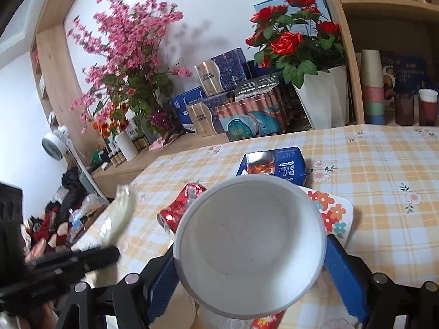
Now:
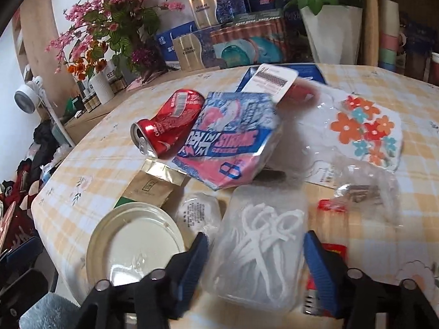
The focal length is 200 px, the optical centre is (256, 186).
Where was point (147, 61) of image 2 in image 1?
[165, 124]
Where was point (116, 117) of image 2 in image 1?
[142, 186]
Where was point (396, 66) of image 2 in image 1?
[387, 113]
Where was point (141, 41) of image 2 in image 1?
[158, 103]
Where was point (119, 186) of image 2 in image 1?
[151, 255]
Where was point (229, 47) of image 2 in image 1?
[233, 121]
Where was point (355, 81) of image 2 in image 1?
[338, 150]
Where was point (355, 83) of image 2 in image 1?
[337, 152]
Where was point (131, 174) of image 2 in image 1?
[160, 246]
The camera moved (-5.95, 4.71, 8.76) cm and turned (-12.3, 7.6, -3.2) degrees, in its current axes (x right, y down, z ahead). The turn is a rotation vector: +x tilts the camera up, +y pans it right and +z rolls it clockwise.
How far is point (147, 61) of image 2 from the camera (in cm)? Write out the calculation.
Same point in image 1: (165, 124)
Lens distortion: too large to triangulate
Depth ~ 74.3 cm
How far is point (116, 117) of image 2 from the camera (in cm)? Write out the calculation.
Same point in image 1: (142, 186)
Lens distortion: too large to triangulate
Depth ~ 42.1 cm
